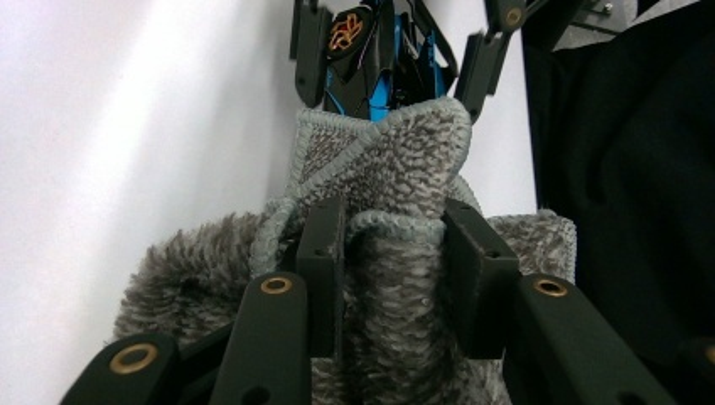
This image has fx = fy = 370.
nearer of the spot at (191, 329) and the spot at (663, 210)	the spot at (191, 329)
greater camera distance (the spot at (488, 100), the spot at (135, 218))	the spot at (488, 100)
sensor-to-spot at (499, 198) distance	195 mm
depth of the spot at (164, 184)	170 mm
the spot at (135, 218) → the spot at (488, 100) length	195 mm
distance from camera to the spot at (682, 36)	315 mm
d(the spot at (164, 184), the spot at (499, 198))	168 mm
